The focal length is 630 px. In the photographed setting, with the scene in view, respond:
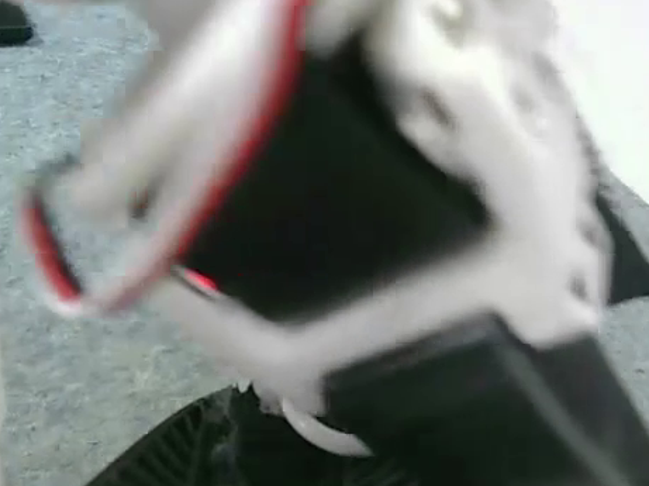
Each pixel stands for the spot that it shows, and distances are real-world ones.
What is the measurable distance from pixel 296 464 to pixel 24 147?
290 millimetres

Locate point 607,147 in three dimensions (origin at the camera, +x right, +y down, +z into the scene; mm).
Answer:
(233, -78, 533)

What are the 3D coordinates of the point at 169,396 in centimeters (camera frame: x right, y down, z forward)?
(-6.3, 6.3, 25.6)

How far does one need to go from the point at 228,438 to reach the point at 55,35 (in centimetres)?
39.3

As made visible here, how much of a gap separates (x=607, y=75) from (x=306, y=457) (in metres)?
0.515

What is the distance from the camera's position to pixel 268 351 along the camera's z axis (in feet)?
0.260

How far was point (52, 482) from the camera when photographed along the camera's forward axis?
8.67 inches

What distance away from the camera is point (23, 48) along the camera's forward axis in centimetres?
40.8

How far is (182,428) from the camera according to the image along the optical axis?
113 millimetres

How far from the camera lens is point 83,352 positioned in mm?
261

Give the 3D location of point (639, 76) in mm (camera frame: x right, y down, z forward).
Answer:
(248, -130, 512)

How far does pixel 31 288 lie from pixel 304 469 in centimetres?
20.8

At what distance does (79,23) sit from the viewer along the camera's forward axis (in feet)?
1.459

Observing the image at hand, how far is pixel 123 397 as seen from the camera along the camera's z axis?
0.251 meters

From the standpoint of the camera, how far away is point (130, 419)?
0.245 m

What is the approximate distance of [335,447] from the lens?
109 mm

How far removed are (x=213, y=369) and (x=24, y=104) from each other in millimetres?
205
